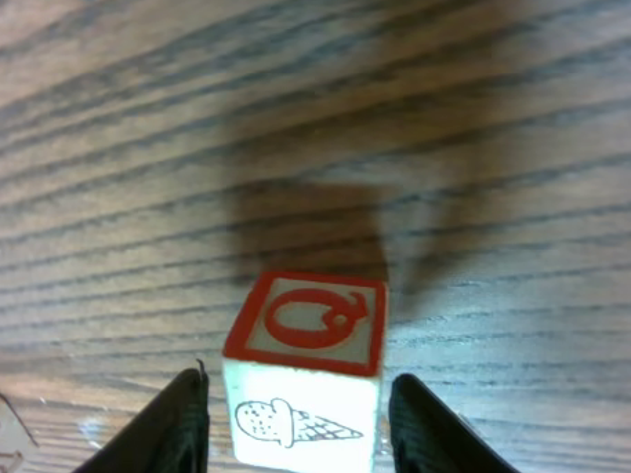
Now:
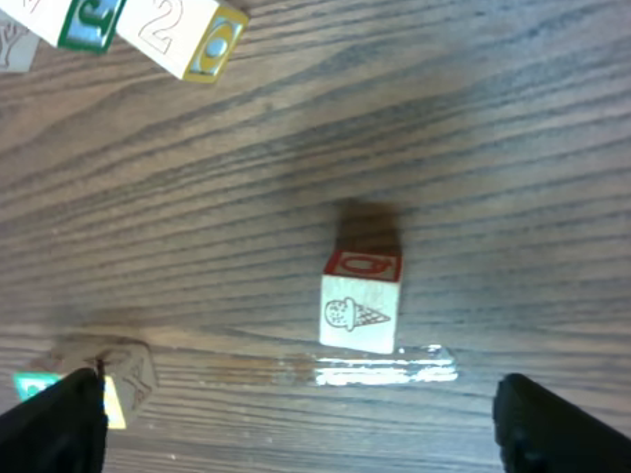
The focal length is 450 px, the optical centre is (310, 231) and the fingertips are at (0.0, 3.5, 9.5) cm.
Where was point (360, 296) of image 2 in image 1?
[301, 396]
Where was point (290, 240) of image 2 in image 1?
[183, 254]
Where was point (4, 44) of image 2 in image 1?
out of view
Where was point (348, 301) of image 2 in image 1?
[278, 403]
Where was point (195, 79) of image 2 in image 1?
out of view
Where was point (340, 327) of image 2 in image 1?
[268, 440]
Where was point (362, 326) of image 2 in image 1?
[310, 441]
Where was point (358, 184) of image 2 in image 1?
[297, 150]
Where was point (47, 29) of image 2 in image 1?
out of view
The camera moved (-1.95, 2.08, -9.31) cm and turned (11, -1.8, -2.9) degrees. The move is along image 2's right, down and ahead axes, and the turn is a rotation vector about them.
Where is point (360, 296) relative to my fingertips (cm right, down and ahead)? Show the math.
Same point in image 1: (301, 396)
Lens distortion: small
Corrected for the turn = (301, 396) rotated by (-11, 1.8, 2.9) degrees = (304, 502)
Disparity in y = 502 - 296 = 206 px
Pixels from centre = 502 - 231 = 271 px
Depth = (focal length * move down - pixels from centre * move ahead) / disparity = (450 * 2.08 - 271 * (-9.31)) / 206 = (936 - (-2523.01)) / 206 = 3459.01 / 206 = 16.8 cm
Right of the camera = (x - centre x) * depth / focal length = (360 - 310) * 16.8 / 450 = 1.9 cm
Down from the camera = (y - centre y) * depth / focal length = (296 - 231) * 16.8 / 450 = 2.4 cm
Offset = (right, down, depth) - fingertips = (1.9, 2.4, 16.8) - (0.0, 3.5, 9.5) = (1.9, -1.1, 7.3) cm
Would the fingertips close on that exact spot? no
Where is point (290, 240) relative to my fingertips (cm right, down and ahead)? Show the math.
Same point in image 1: (183, 254)
Lens distortion: small
Corrected for the turn = (183, 254) rotated by (-11, 1.8, 2.9) degrees = (192, 336)
Disparity in x = 192 - 290 = -98 px
Pixels from centre = 192 - 310 = -118 px
Depth = (focal length * move right - pixels from centre * move ahead) / disparity = (450 * (-1.95) - (-118) * (-9.31)) / (-98) = (-877.5 - 1098.58) / (-98) = -1976.08 / (-98) = 20.2 cm
Right of the camera = (x - centre x) * depth / focal length = (290 - 310) * 20.2 / 450 = -0.9 cm
Down from the camera = (y - centre y) * depth / focal length = (240 - 231) * 20.2 / 450 = 0.4 cm
Offset = (right, down, depth) - fingertips = (-0.9, 0.4, 20.2) - (0.0, 3.5, 9.5) = (-0.9, -3.1, 10.7) cm
Would the fingertips close on that exact spot? no
